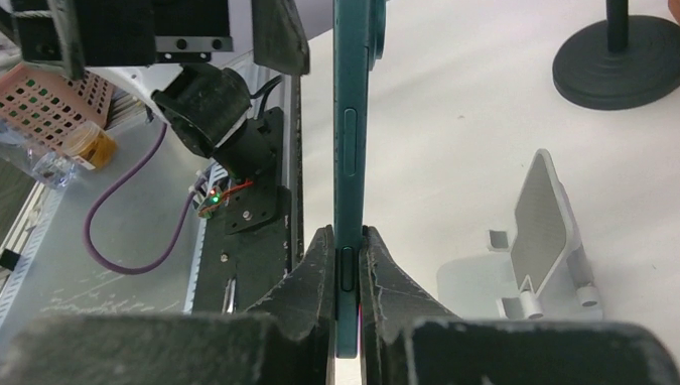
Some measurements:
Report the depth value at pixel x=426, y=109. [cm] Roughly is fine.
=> approximately 48 cm
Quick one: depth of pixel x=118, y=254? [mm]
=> approximately 593 mm
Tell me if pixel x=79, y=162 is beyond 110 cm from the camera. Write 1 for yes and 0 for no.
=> 0
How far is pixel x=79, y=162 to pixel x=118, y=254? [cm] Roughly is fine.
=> approximately 27 cm
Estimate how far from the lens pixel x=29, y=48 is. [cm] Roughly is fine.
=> approximately 20 cm
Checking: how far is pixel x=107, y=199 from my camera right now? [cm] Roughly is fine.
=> approximately 70 cm
